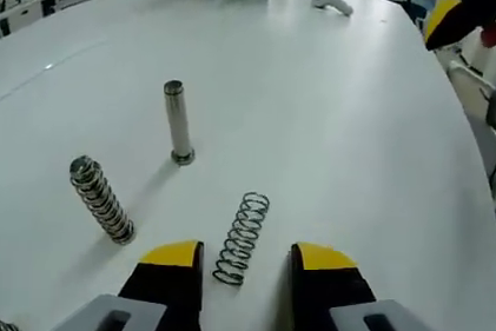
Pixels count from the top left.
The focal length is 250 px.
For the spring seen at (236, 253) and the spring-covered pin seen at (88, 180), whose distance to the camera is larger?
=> The spring.
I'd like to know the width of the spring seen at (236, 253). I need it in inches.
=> About 0.6 in.
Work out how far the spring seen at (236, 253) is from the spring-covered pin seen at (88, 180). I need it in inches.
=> About 3.2 in.
